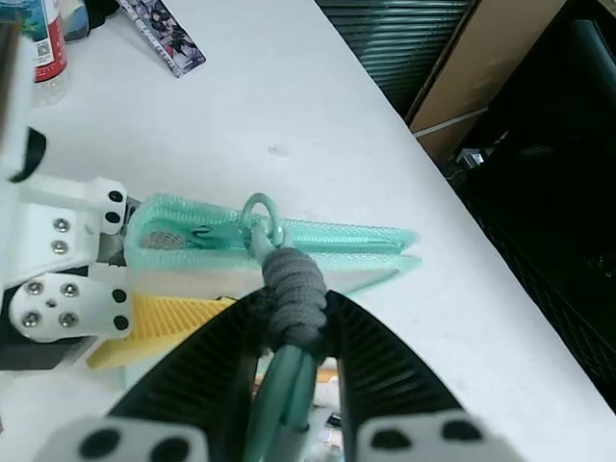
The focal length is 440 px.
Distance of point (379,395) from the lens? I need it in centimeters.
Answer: 9.2 centimeters.
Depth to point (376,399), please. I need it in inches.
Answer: I'd say 3.6 inches.
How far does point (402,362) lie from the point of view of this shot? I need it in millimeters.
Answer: The camera is 102 millimeters from point (402,362).
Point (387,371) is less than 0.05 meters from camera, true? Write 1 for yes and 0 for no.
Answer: 0
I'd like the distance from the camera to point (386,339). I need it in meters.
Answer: It's about 0.110 meters away.
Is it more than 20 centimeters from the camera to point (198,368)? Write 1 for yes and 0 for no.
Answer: 0
